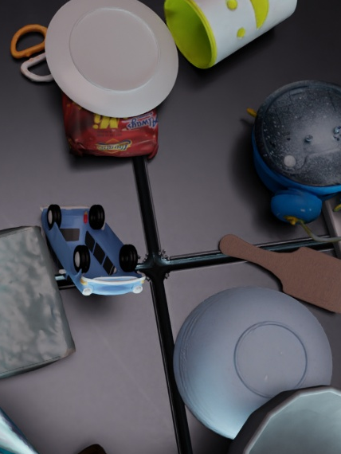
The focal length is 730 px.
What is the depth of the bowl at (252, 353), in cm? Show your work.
Endpoints: (179, 394), (316, 316)
True span ≈ 14.4 cm
Span in pixels = √((316 − 179)² + (394 − 316)²) = 158 px
Depth = focal length × true span / span in pixels = 730 × 14.4 / 158 = 66.5 cm
